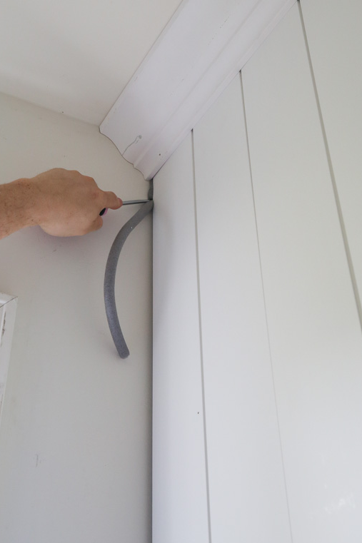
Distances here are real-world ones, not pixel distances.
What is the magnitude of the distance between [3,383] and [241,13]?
73cm

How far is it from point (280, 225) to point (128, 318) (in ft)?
1.31

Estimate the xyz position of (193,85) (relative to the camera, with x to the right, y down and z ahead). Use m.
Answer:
(0.02, -0.36, 0.94)

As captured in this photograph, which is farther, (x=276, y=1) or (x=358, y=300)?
(x=276, y=1)

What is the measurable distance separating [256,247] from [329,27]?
1.08 feet

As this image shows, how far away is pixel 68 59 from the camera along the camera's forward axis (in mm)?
988

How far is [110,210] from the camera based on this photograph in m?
1.02

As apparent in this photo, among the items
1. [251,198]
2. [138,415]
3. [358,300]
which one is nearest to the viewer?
[358,300]

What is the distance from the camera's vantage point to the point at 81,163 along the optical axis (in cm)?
105

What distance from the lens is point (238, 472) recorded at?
672mm

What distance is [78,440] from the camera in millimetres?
818

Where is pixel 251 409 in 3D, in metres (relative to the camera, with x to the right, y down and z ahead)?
(0.10, 0.19, 0.67)

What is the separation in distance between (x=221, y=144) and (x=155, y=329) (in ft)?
1.23

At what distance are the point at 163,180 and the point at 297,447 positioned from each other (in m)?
0.66

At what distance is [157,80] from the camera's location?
98 cm

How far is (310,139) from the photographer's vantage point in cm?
67

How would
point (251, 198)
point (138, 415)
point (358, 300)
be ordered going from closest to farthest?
point (358, 300) → point (251, 198) → point (138, 415)

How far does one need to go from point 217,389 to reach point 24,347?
334 millimetres

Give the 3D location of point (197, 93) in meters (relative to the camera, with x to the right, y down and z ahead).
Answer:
(0.03, -0.35, 0.94)

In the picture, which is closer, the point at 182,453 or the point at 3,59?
the point at 182,453

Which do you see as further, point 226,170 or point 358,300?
point 226,170

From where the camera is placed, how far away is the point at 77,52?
972mm

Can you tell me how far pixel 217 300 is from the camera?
0.79 metres
